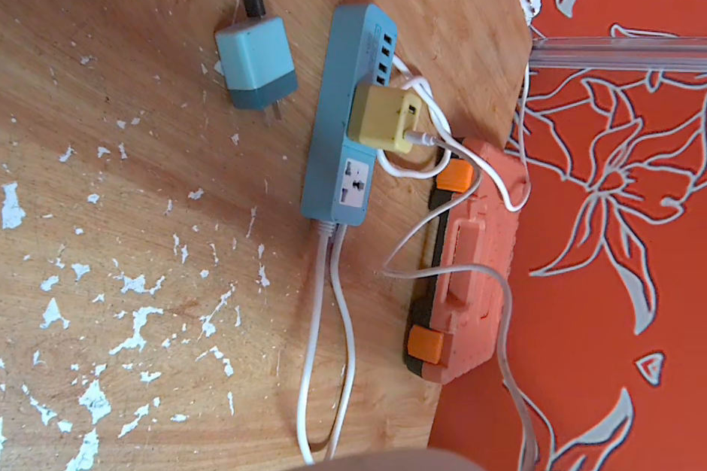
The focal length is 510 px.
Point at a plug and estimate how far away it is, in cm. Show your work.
Location: (384, 109)
Endpoints: (352, 110), (415, 124)
Size in pixels = √((415 − 352)² + (124 − 110)²) = 65 px
Actual size ≈ 4.9 cm
Distance from the camera = focal length × actual size / size in pixels = 510 × 4.9 / 65 = 38.4 cm
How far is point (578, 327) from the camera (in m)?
0.762
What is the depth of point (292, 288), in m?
0.409
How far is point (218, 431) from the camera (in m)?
0.366
